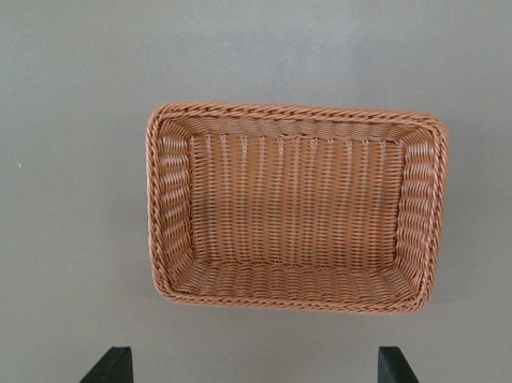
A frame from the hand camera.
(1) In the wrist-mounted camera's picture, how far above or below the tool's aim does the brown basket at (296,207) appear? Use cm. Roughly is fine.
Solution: 2 cm up
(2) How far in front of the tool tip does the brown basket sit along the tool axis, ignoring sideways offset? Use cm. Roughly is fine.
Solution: 38 cm
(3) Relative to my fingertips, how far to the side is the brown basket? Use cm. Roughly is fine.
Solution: 3 cm right
